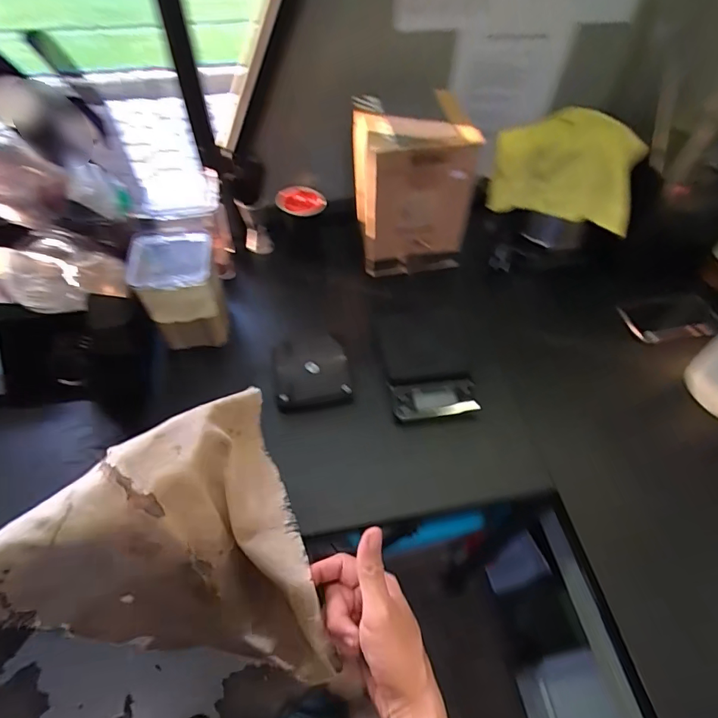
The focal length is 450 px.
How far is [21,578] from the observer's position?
0.355 meters

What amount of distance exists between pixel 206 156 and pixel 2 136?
32.9cm

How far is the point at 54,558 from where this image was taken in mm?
359

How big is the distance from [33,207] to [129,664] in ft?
4.174

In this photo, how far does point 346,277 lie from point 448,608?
1.036m

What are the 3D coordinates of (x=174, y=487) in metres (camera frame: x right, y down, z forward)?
(-0.157, 0.109, 0.386)

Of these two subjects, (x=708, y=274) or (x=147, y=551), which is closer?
(x=147, y=551)

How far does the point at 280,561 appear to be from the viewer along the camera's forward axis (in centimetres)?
39.6

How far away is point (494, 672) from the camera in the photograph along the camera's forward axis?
1.243 meters

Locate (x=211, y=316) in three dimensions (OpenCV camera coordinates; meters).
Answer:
(-0.226, -0.065, 0.694)

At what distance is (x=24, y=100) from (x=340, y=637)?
629mm

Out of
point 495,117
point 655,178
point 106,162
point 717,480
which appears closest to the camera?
point 106,162

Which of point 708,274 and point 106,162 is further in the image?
point 708,274

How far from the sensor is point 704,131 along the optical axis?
0.710 metres

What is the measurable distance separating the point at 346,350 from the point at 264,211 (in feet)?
1.056

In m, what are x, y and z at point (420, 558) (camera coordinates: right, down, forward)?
(0.187, 0.606, 1.380)

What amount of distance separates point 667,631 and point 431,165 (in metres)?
0.741

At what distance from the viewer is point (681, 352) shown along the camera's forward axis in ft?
2.540

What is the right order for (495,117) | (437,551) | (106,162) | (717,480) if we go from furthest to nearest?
(437,551) > (495,117) > (717,480) > (106,162)

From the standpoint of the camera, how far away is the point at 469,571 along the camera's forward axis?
1.340m

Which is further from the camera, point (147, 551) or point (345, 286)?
point (345, 286)

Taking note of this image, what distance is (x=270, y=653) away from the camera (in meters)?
0.456

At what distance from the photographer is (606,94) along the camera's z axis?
0.959 meters
